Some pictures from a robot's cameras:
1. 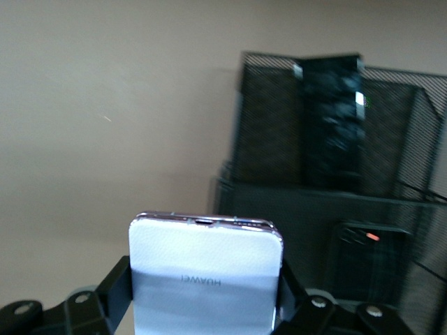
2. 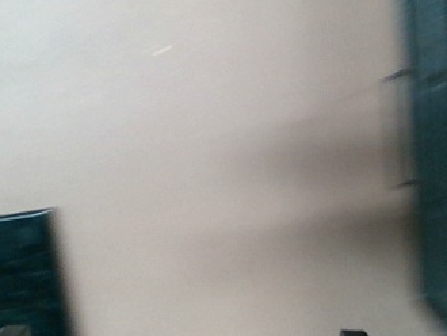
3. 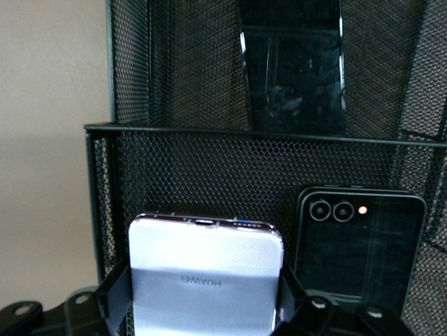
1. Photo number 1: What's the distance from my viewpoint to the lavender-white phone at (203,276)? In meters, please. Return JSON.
{"answer_m": 0.137}
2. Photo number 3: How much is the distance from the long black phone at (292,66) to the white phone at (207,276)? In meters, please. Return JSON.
{"answer_m": 0.147}
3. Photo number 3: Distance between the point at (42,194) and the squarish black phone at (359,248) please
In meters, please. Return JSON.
{"answer_m": 0.317}
